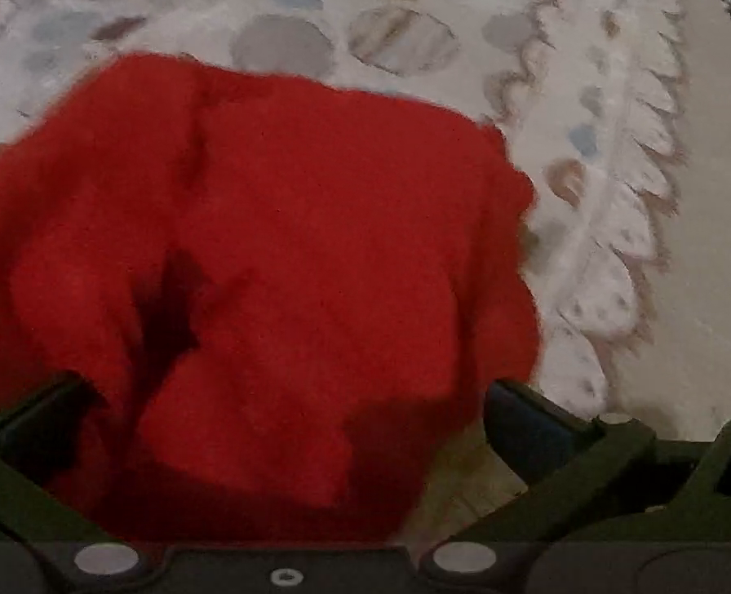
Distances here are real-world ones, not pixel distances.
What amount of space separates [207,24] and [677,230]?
35.8cm

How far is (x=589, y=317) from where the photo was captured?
0.836 feet

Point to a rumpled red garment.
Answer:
(281, 262)

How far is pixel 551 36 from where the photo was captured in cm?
42.0

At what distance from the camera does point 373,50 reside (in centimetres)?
41.5

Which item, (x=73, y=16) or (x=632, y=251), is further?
(x=73, y=16)

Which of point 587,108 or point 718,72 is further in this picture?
point 718,72

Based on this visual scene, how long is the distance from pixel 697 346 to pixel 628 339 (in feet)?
0.12

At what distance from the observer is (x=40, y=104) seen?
0.38 m

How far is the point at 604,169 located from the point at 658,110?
95 millimetres

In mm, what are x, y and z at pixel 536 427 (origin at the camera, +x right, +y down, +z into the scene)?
(31, 24, 107)

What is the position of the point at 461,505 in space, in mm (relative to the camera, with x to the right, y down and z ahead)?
(33, 70, 195)

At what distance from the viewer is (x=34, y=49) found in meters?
0.43

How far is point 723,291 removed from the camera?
273mm

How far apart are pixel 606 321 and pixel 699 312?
0.179ft

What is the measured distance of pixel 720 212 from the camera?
1.033 feet

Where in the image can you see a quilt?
(117, 1)

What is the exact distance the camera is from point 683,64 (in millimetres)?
406

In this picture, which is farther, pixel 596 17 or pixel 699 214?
pixel 596 17
